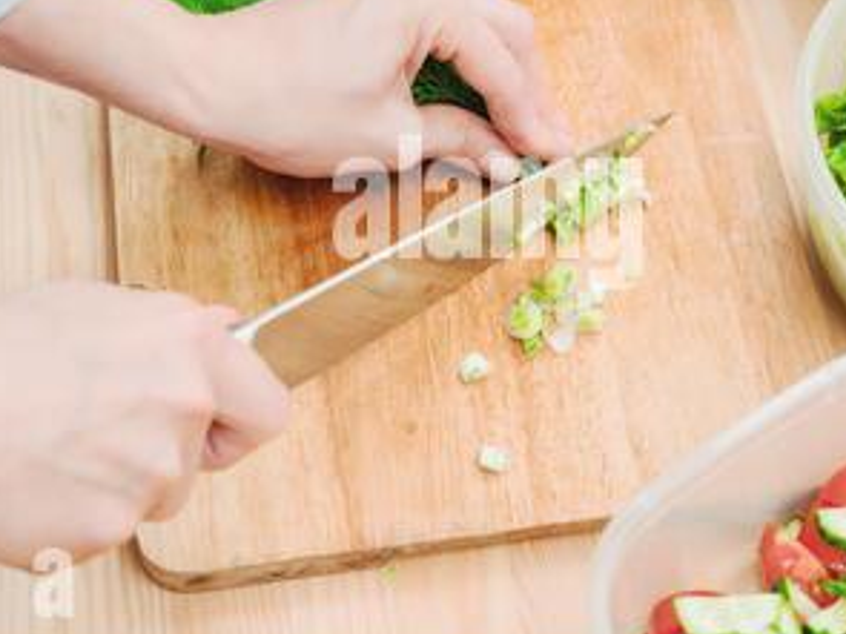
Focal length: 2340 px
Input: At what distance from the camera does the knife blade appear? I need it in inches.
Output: 36.5
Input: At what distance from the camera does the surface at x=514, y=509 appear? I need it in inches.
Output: 36.6
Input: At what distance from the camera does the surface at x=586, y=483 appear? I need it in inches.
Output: 36.8
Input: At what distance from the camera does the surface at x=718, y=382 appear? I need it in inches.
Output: 37.9
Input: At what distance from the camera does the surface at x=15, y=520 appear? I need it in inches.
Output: 32.1
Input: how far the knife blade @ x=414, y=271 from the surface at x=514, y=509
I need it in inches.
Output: 4.0
